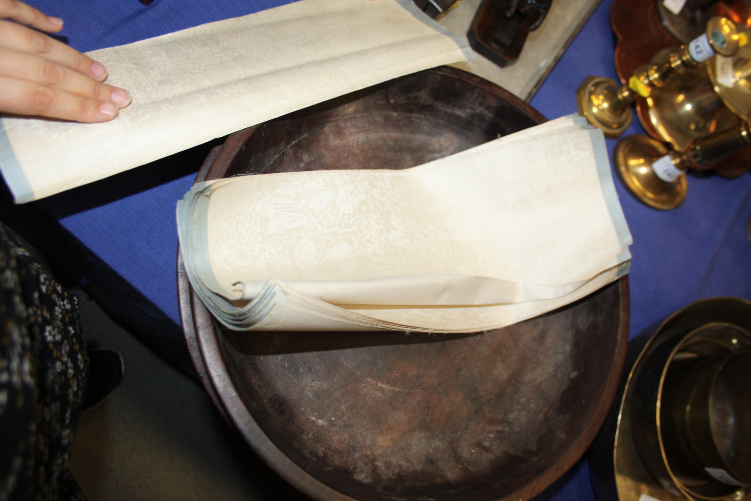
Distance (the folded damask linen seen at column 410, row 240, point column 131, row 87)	23.9 centimetres
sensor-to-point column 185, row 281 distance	34.2 centimetres
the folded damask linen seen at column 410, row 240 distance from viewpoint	41.2 centimetres
